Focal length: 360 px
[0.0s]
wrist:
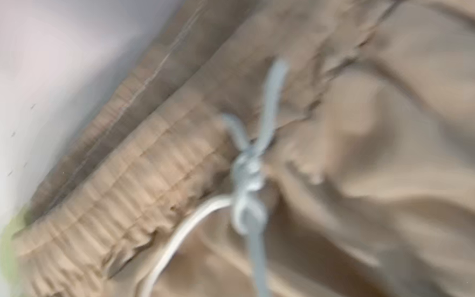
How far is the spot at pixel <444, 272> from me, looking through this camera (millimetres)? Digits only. 171
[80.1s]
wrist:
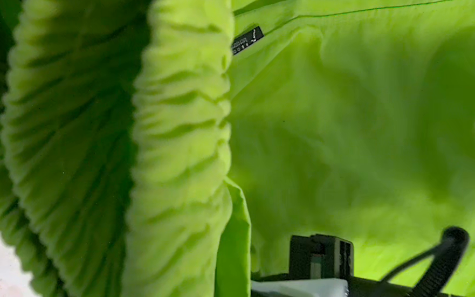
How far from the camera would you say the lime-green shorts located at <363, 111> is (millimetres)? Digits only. 357
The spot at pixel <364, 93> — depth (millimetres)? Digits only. 355
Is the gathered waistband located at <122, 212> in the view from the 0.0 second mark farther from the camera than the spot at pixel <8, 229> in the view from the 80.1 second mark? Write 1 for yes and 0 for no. 1
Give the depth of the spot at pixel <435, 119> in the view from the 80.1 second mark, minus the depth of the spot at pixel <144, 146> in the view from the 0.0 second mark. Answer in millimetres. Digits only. 224
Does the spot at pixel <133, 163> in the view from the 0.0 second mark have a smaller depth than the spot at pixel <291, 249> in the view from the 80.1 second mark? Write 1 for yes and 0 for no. 1
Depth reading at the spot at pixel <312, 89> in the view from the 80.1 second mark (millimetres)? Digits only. 340
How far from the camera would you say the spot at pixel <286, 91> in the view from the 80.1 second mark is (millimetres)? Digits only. 334
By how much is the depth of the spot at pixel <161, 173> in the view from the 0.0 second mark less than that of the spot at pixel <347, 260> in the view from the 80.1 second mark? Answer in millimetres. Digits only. 134
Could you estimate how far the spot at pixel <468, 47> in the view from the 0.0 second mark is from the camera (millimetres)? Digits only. 162
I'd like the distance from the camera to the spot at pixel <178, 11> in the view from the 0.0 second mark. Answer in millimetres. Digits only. 157
